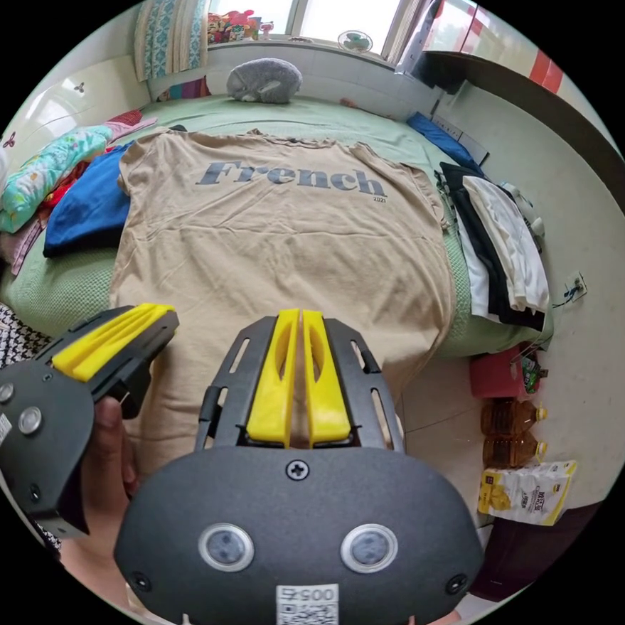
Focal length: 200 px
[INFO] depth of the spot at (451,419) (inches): 27.8
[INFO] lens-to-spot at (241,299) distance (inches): 8.7
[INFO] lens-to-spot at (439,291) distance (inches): 11.1
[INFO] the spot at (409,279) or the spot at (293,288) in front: spot at (293,288)
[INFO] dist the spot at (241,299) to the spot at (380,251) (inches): 8.5
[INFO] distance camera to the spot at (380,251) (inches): 11.3
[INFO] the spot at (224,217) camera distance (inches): 10.6
